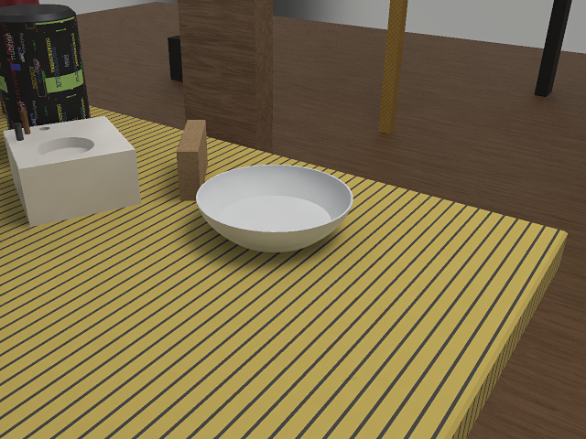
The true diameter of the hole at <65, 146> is 3.9 centimetres.
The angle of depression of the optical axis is 28 deg.
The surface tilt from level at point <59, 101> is 90 deg.
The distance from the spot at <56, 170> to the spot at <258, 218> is 13.8 centimetres.
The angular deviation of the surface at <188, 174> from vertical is 0 deg.
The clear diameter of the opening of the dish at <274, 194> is 10.0 centimetres.
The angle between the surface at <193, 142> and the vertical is 89 deg.
